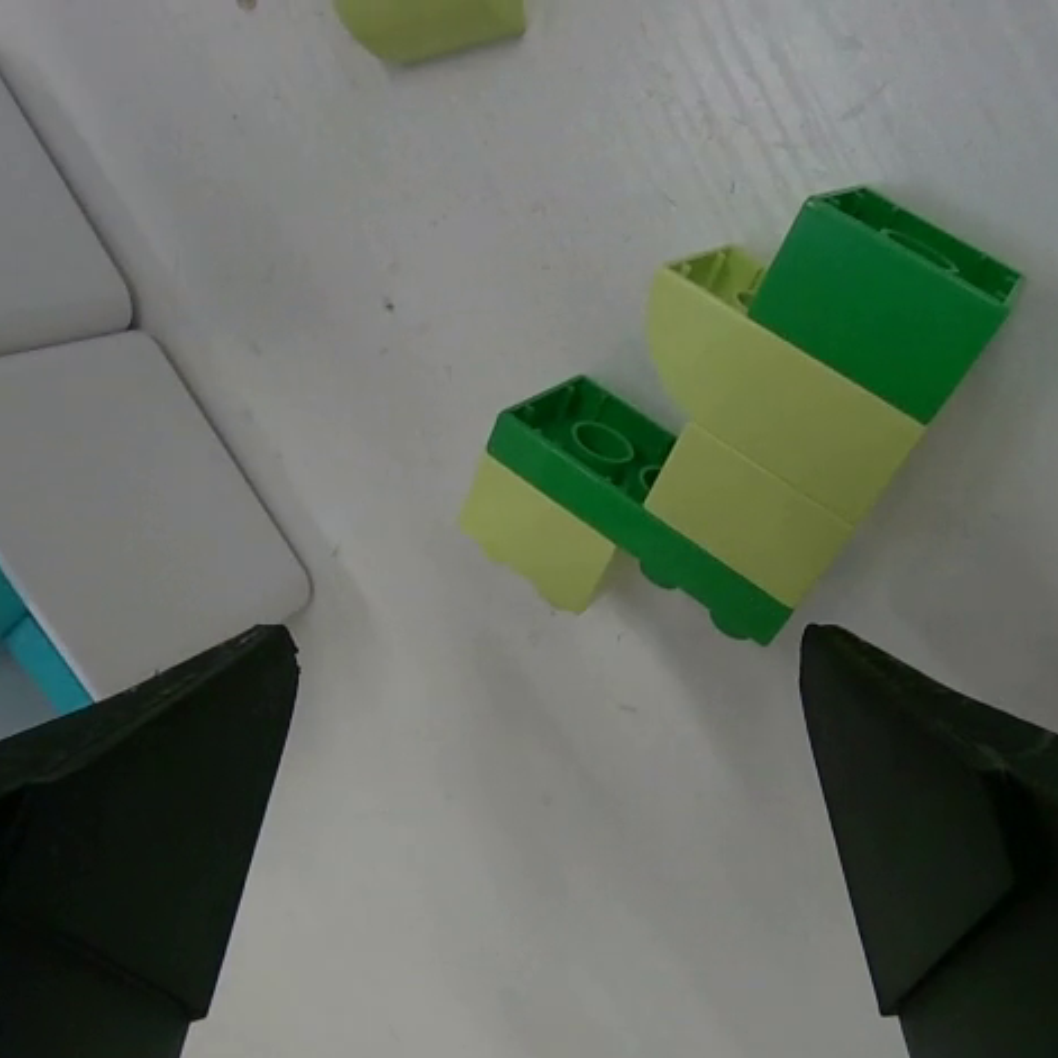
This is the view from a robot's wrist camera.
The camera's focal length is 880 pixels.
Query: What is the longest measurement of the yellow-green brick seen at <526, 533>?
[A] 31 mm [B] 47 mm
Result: A
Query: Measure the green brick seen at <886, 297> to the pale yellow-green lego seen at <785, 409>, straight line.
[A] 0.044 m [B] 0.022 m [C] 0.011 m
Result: B
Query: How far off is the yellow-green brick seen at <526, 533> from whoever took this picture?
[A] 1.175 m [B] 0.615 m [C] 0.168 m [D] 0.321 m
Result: C
